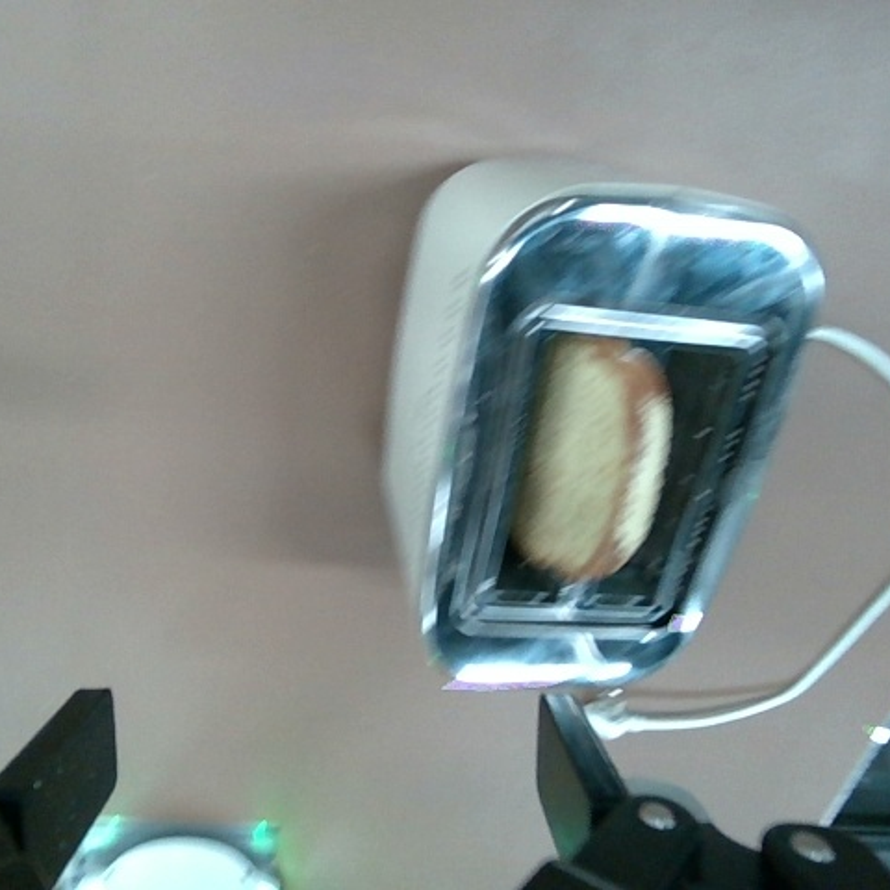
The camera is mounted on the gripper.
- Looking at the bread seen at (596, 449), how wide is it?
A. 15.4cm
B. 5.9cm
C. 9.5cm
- B. 5.9cm
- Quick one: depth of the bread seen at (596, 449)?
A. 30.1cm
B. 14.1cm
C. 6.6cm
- A. 30.1cm
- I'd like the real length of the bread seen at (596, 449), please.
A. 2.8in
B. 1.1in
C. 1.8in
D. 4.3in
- D. 4.3in
